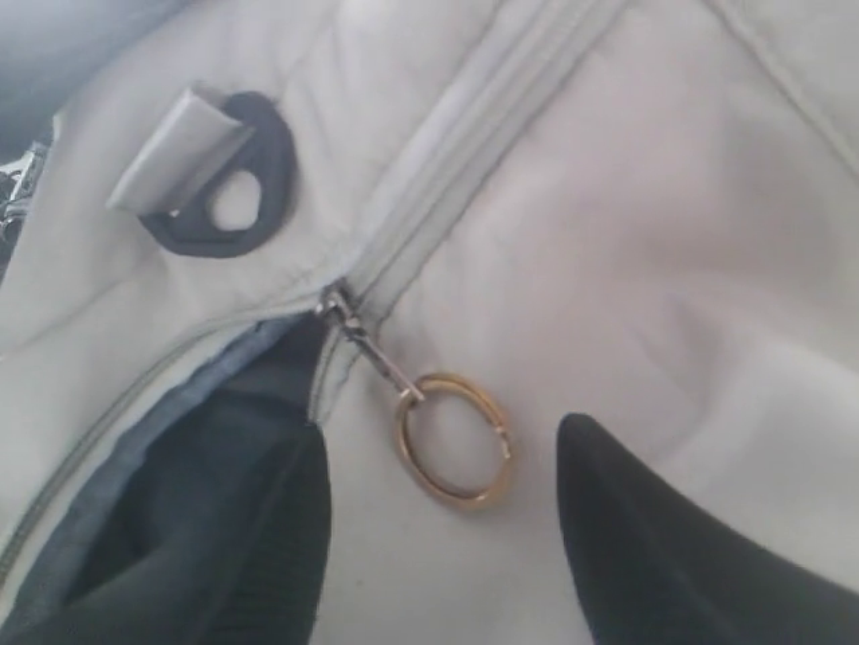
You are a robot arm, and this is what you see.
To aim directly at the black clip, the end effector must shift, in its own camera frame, up.
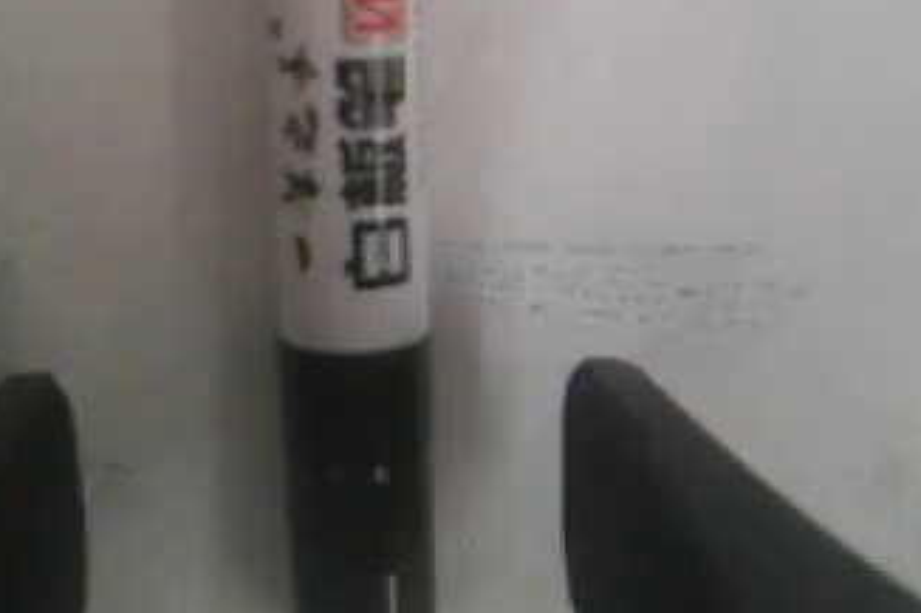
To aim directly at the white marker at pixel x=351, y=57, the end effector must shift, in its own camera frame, up.
